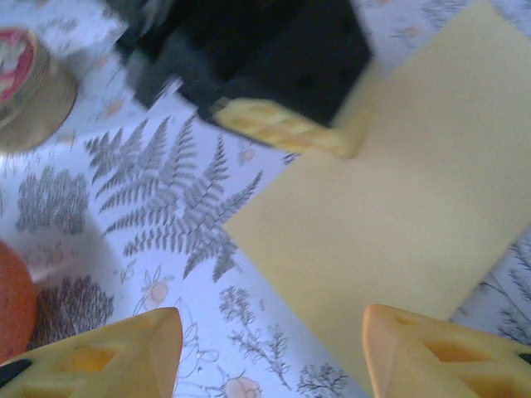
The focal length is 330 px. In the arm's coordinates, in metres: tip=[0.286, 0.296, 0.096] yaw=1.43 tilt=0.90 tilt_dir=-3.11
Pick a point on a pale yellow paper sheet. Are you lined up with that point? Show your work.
Pale yellow paper sheet: at (399, 225)
Spot straight below the gripper: (303, 334)
Gap right in the picture ~ 0.052 m
Gap up in the picture ~ 0.047 m
Picture right, in the arm's axes = (cos(yaw), sin(yaw)) = (cos(1.43), sin(1.43)) = (0.140, 0.990)
Picture up, in the arm's axes = (-sin(yaw), cos(yaw)) = (-0.990, 0.140)
Move = gap right * picture right + gap up * picture up = 0.052 * (0.140, 0.990) + 0.047 * (-0.990, 0.140) = (-0.039, 0.058) m
Goal = tip + move = (0.286, 0.296) + (-0.039, 0.058) = (0.247, 0.354) m
Length of the move = sqrt((-0.039)**2 + 0.058**2) = 0.070 m
Lined up (within 0.02 m)? 0.070 >= 0.02, so no
